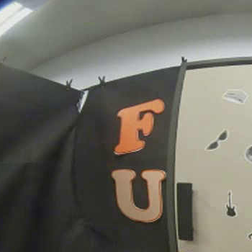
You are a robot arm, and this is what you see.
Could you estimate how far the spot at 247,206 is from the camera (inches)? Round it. The spot at 247,206 appears at a camera distance of 14in.
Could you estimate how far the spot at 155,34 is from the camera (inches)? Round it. The spot at 155,34 appears at a camera distance of 69in.
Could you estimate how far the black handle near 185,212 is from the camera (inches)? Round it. The black handle near 185,212 appears at a camera distance of 16in.
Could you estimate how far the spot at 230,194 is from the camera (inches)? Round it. The spot at 230,194 appears at a camera distance of 15in.
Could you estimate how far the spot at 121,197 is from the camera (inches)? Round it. The spot at 121,197 appears at a camera distance of 39in.
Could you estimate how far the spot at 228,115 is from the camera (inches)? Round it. The spot at 228,115 appears at a camera distance of 17in.
